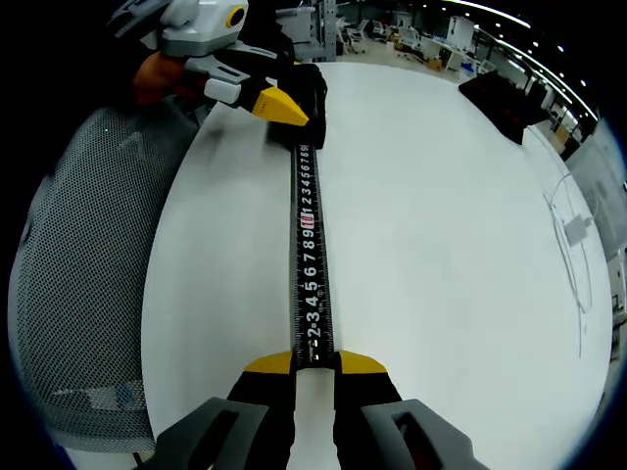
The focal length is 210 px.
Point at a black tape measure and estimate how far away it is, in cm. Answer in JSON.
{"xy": [312, 325], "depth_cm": 11.2}
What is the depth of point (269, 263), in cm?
15.1
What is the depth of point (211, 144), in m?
0.21
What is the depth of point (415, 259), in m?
0.15
